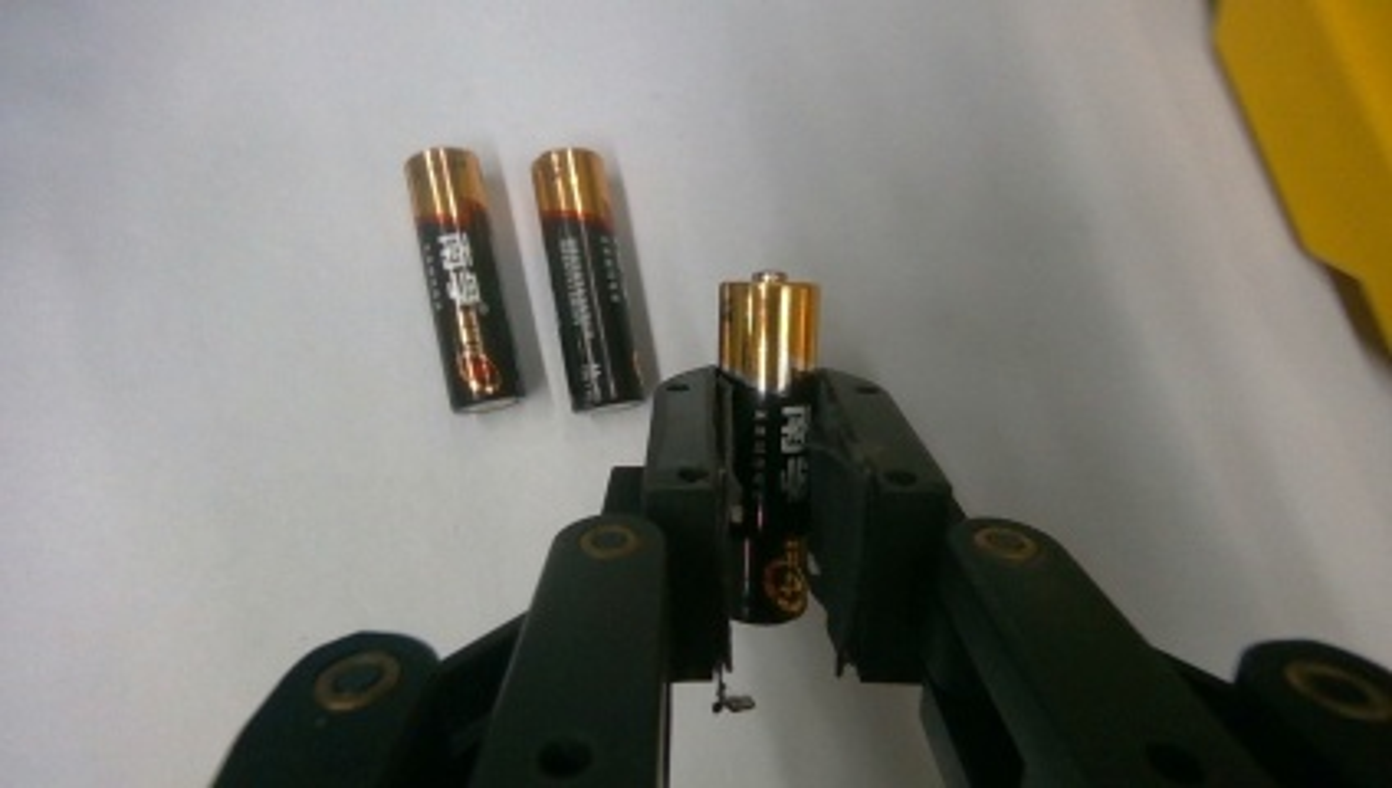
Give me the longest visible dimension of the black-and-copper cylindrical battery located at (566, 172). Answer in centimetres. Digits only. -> 4.9
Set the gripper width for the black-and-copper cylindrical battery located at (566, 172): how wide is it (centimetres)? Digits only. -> 1.2
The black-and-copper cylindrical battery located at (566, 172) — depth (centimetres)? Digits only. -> 13.5
